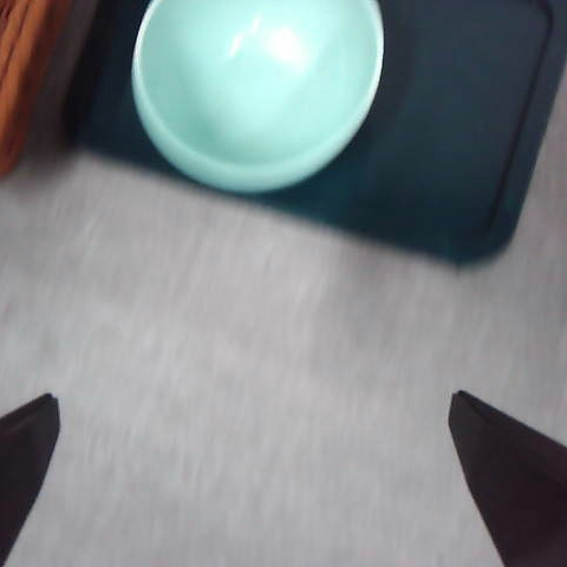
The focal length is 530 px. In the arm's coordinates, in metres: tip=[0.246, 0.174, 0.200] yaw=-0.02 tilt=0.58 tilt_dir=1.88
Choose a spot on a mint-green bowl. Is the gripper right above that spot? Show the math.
Mint-green bowl: pixel (259, 86)
Where the gripper would land: (319, 389)
Offset right in the picture ≈ -0.030 m
Offset up in the picture ≈ 0.171 m
Picture right, in the arm's axes = (cos(yaw), sin(yaw)) = (cos(-0.02), sin(-0.02)) = (1.000, -0.020)
Picture up, in the arm's axes = (-sin(yaw), cos(yaw)) = (0.020, 1.000)
Move = offset right × picture right + offset up × picture up = -0.030 × (1.000, -0.020) + 0.171 × (0.020, 1.000) = (-0.027, 0.172) m
Target = tip + move = (0.246, 0.174) + (-0.027, 0.172) = (0.219, 0.346) m
Length of the move = √((-0.027)² + 0.172²) = 0.174 m
Lined up (within 0.02 m)? 0.174 ≥ 0.02, so no
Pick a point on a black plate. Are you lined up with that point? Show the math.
Black plate: pixel (481, 155)
Where the gripper would land: (319, 389)
Offset right in the picture ≈ 0.090 m
Offset up in the picture ≈ 0.126 m
Picture right, in the arm's axes = (cos(yaw), sin(yaw)) = (cos(-0.02), sin(-0.02)) = (1.000, -0.020)
Picture up, in the arm's axes = (-sin(yaw), cos(yaw)) = (0.020, 1.000)
Move = offset right × picture right + offset up × picture up = 0.090 × (1.000, -0.020) + 0.126 × (0.020, 1.000) = (0.093, 0.124) m
Target = tip + move = (0.246, 0.174) + (0.093, 0.124) = (0.339, 0.298) m
Length of the move = √(0.093² + 0.124²) = 0.155 m
Lined up (within 0.02 m)? 0.155 ≥ 0.02, so no
